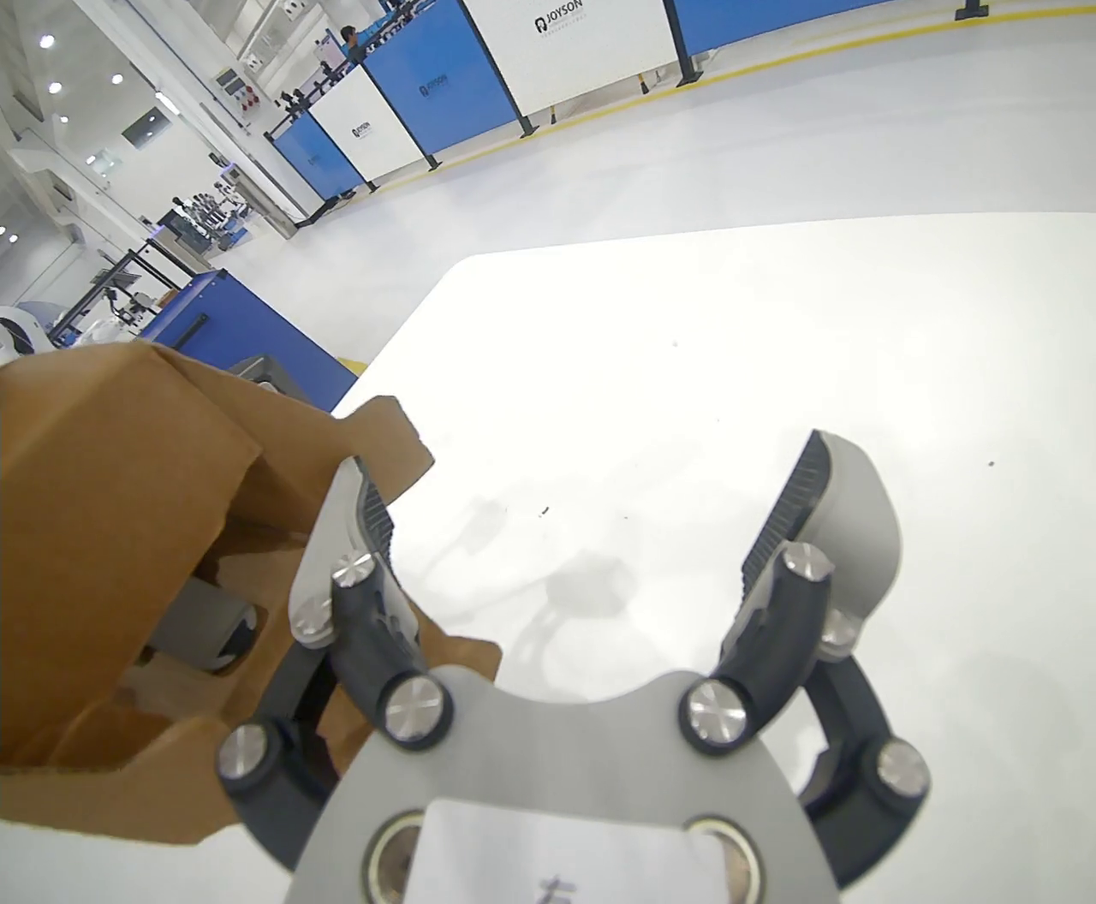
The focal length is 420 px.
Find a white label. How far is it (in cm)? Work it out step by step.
Position in the image: (473, 852)
Opposite edges: (415, 851), (722, 851)
Size in pixels = 722 − 415 = 307 px
Actual size ≈ 3.4 cm
Depth = focal length × actual size ÷ size in pixels = 420 × 3.4 ÷ 307 = 4.7 cm
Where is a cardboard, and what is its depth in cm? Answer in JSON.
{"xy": [146, 469], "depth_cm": 8.0}
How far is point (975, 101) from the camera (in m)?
1.430
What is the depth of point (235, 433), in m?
0.096
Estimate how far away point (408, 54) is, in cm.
332.5
